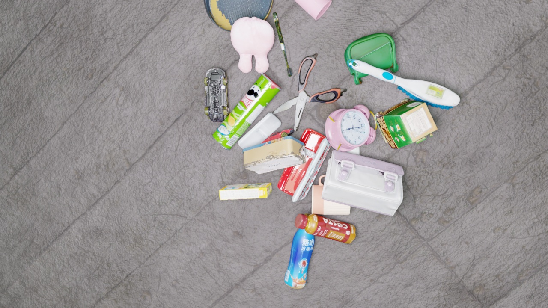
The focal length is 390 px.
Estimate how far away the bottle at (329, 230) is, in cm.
110.5
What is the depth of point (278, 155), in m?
1.06
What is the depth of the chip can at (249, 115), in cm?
112.8
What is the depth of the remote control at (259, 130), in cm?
114.2
